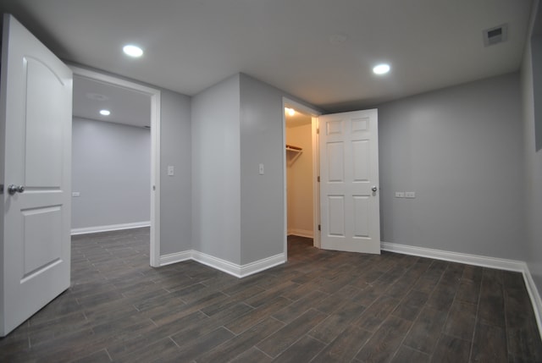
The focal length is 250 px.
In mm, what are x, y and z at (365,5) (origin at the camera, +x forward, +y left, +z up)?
(1799, -683, 1274)

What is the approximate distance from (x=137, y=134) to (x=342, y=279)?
18.3 feet

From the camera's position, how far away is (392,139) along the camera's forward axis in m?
3.79

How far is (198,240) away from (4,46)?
2518 millimetres

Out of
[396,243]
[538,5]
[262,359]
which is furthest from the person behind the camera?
[396,243]

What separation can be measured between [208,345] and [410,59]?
311 cm

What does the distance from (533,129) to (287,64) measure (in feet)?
7.44

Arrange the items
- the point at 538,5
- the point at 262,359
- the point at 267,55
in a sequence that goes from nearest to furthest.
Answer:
1. the point at 262,359
2. the point at 538,5
3. the point at 267,55

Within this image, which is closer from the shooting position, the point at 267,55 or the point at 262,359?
the point at 262,359

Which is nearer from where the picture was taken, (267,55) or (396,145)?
(267,55)

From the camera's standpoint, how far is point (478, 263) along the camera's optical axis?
3061 mm

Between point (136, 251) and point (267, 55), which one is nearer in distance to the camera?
point (267, 55)

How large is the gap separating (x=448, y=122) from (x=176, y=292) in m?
3.86

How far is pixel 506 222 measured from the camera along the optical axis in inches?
115

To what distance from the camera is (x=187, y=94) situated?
11.3 feet

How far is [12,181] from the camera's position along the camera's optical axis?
1712 millimetres

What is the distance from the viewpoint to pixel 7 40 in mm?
1672

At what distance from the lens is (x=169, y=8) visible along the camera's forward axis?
1817 millimetres

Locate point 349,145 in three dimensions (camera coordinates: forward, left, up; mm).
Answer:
(3822, -1204, 547)

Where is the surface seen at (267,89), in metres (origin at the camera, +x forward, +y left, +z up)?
(3.12, 0.05, 1.16)

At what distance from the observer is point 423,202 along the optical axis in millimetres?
3488

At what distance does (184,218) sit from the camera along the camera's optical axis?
3.38 meters

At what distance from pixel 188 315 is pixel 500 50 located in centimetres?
372
